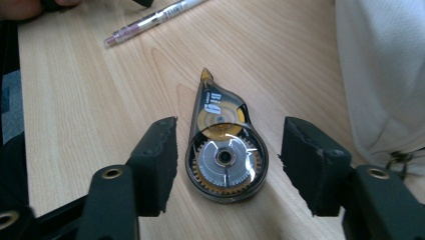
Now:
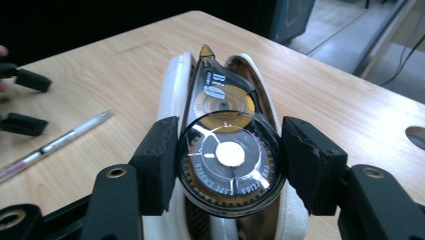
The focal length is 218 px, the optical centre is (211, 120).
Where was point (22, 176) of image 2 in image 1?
[136, 40]
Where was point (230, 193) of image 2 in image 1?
moved
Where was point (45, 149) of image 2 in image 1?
[157, 15]
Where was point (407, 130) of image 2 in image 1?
out of view
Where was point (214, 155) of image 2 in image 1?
moved
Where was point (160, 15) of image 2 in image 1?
out of view
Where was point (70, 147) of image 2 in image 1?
[180, 19]
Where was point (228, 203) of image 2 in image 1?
moved
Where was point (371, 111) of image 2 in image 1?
out of view
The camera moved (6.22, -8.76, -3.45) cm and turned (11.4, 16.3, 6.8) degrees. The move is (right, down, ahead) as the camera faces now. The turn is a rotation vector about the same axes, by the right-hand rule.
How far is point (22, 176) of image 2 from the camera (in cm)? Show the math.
In image 1: (136, 40)
Lens distortion: small
Corrected for the turn = (136, 40) rotated by (-11.4, -16.3, -6.8) degrees = (55, 92)
Disparity in y = 92 - 176 = -84 px
Pixels from centre = 92 - 120 = -28 px
Depth = (focal length * move down - pixels from centre * move ahead) / disparity = (218 * (-8.76) - (-28) * (-3.45)) / (-84) = (-1909.68 - 96.6) / (-84) = -2006.28 / (-84) = 23.9 cm
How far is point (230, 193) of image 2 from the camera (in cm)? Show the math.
In image 1: it moved, so can't triangulate
Estimated depth ≈ 8.2 cm
